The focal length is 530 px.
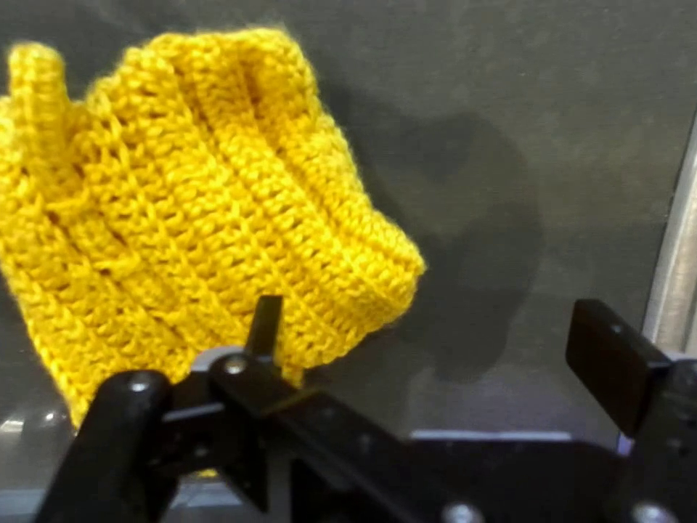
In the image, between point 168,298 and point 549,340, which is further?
point 549,340

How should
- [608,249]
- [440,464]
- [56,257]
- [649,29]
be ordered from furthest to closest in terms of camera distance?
[608,249] → [649,29] → [56,257] → [440,464]

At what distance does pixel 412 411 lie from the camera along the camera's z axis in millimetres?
296

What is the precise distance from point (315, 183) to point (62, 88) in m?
0.091

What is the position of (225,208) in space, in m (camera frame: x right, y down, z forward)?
(-0.045, -0.020, 0.195)

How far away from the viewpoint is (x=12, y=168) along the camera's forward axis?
181 millimetres

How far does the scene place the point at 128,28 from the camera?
0.693ft

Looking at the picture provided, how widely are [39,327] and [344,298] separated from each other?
0.123 meters

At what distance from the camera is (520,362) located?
0.286 m

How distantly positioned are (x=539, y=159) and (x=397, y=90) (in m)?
0.072

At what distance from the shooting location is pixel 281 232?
0.200 meters

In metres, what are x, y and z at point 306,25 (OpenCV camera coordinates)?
(-0.017, -0.095, 0.214)

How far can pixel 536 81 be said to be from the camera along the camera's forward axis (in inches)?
8.96

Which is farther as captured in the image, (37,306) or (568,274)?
(568,274)

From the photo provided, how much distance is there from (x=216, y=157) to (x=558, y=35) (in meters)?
0.147

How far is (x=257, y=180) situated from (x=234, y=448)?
10.9cm

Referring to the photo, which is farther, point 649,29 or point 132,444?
point 649,29

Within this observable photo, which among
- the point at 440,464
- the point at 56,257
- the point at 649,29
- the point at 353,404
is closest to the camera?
the point at 440,464

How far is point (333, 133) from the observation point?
0.702ft

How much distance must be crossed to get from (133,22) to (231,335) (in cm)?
13.1

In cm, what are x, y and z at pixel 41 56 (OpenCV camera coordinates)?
(-9.3, -6.2, 15.8)

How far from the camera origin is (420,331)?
275 millimetres

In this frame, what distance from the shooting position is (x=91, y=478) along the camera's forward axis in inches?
3.20
